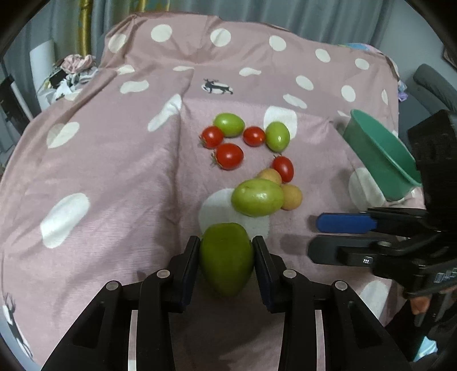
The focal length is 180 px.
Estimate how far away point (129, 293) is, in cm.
6.4
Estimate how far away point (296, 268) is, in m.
0.140
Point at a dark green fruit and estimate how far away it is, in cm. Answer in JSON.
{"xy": [226, 258], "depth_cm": 9.5}
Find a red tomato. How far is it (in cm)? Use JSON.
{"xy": [283, 169], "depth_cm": 18.6}
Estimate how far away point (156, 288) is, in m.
0.065
